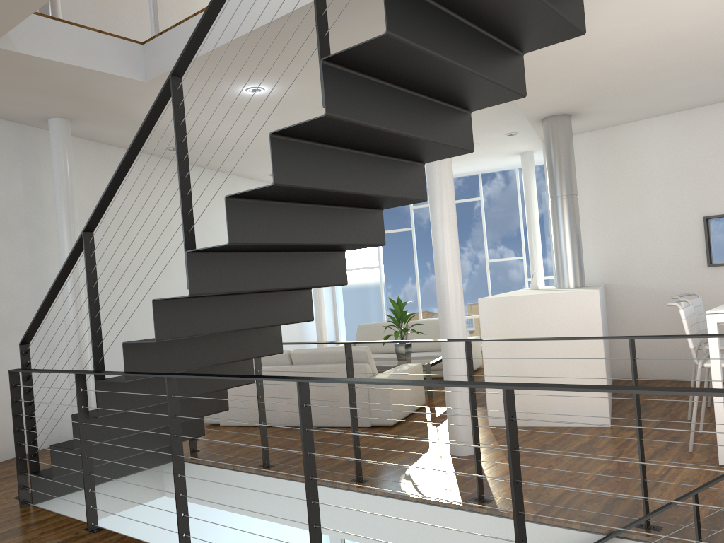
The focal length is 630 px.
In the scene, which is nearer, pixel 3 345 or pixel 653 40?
pixel 653 40

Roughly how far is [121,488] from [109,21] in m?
4.05

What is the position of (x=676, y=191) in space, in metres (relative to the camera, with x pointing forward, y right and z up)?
(5.16, 2.59, 0.80)

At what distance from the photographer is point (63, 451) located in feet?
10.3

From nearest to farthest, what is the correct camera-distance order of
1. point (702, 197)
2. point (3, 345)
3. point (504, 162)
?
1. point (3, 345)
2. point (702, 197)
3. point (504, 162)

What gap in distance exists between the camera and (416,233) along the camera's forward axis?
8.91 meters

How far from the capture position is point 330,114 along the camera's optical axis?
1.89m

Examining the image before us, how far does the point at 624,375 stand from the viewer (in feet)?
18.0

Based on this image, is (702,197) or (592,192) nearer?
(702,197)

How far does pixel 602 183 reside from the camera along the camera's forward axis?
5.53 meters

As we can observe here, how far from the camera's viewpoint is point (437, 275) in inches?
138

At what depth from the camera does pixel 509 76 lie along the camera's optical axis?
7.63 ft

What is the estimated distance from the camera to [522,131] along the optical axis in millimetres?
6255

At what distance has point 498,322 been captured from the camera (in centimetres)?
408

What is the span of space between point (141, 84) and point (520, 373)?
3.07 m

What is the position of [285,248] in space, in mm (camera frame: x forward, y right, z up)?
(2566, -314, 161)

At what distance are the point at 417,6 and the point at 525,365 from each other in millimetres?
2700

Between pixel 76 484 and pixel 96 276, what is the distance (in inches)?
52.2

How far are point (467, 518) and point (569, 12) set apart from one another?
203 centimetres

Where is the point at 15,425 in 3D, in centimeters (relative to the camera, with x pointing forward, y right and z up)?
(321, -177, -71)

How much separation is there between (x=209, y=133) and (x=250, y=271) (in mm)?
3170

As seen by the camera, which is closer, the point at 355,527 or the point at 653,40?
the point at 355,527

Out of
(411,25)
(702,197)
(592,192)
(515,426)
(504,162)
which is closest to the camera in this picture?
(515,426)
